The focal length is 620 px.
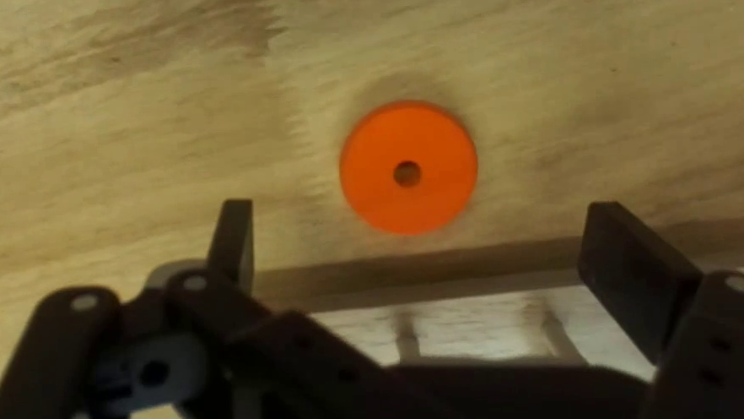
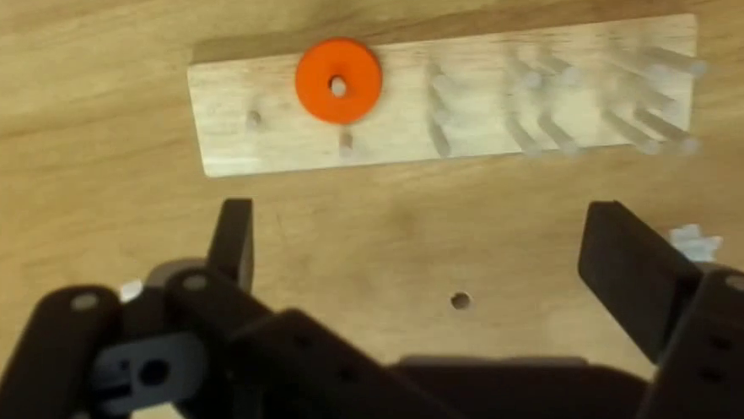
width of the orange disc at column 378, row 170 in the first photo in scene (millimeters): 38
